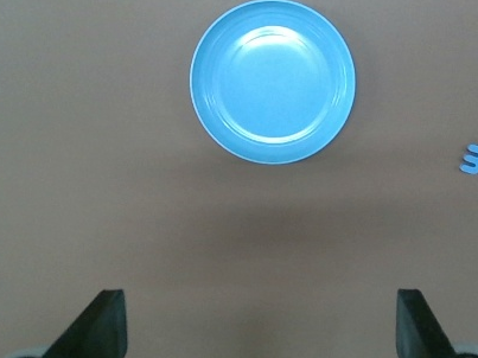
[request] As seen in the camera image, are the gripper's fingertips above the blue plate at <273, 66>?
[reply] No.
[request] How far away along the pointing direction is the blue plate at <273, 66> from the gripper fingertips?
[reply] Roughly 41 cm.
